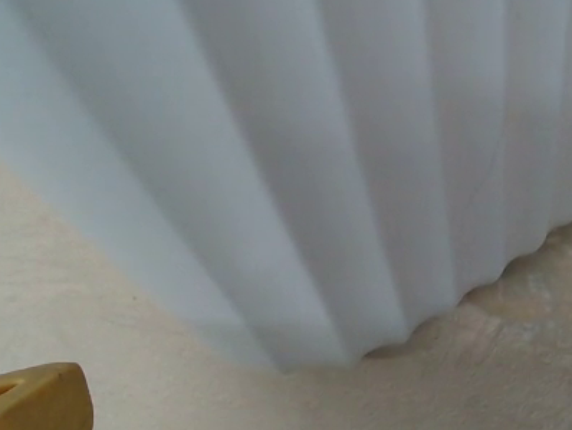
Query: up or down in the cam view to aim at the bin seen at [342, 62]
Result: Up.
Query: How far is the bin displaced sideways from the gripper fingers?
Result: 0.4 centimeters left.
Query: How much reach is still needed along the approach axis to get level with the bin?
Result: Approximately 1.6 centimeters.
